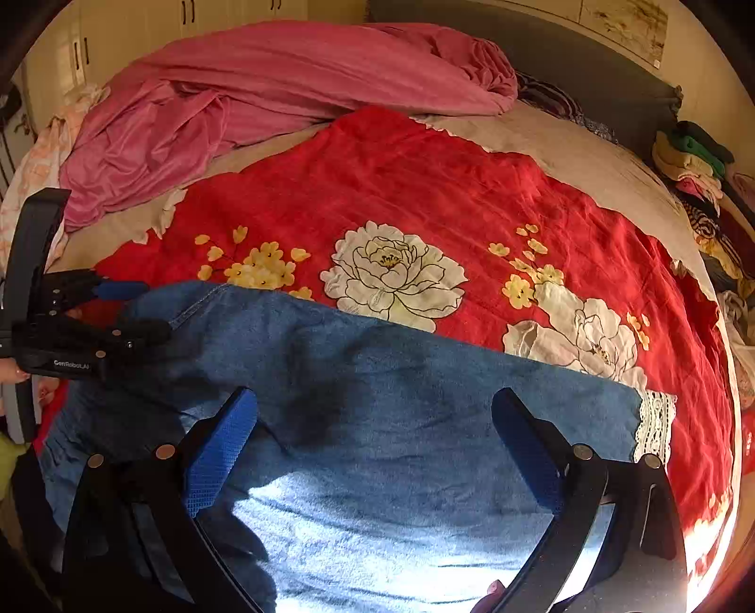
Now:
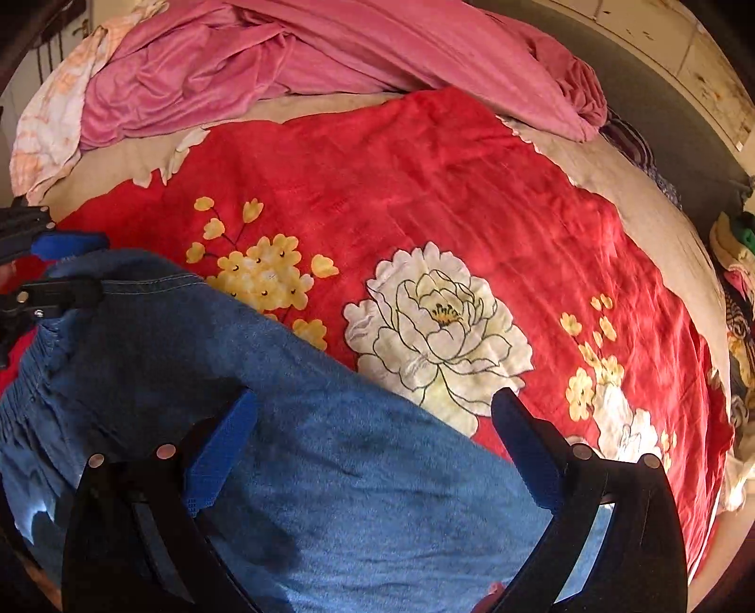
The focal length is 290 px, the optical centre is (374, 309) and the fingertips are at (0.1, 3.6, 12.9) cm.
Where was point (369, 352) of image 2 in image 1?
[343, 295]
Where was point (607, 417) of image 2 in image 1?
[553, 305]
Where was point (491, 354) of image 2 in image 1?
[430, 276]
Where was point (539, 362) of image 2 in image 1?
[472, 275]
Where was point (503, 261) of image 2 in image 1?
[430, 222]
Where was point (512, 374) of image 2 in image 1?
[452, 286]
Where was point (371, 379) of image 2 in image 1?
[349, 312]
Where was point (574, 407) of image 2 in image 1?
[514, 299]
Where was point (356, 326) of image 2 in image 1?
[331, 283]
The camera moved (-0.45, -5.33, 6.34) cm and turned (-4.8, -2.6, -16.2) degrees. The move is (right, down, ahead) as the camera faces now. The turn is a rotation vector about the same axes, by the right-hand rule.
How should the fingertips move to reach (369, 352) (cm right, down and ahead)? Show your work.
In image 1: (343, 295)
Lens distortion: small
Corrected for the turn = (343, 295) rotated by (4.8, 2.6, 16.2) degrees = (364, 265)
Disparity in y = 265 − 352 = -87 px
Pixels from centre = 265 − 309 = -44 px
Depth = (focal length × move down − pixels from centre × move ahead) ÷ disparity = (290 × (-5.33) − (-44) × 6.34) ÷ (-87) = (-1545.7 − (-278.96)) ÷ (-87) = -1266.74 ÷ (-87) = 14.6 cm
Right of the camera = (x − centre x) × depth ÷ focal length = (369 − 374) × 14.6 ÷ 290 = -0.3 cm
Down from the camera = (y − centre y) × depth ÷ focal length = (352 − 309) × 14.6 ÷ 290 = 2.2 cm
From the fingertips = (right, down, depth) − fingertips = (-0.3, 2.2, 14.6) − (0.1, 3.6, 12.9) = (-0.4, -1.4, 1.7) cm
Is that point where the fingertips would close? no
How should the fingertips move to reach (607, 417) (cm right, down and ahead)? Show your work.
In image 1: (553, 305)
Lens distortion: too large to triangulate
Estimated depth ≈ 14.6 cm
Right of the camera ≈ 16.6 cm
Down from the camera ≈ 7.7 cm
From the fingertips = (right, down, depth) − fingertips = (16.6, 7.7, 14.6) − (0.1, 3.6, 12.9) = (16.5, 4.1, 1.7) cm
Is that point where the fingertips would close? no
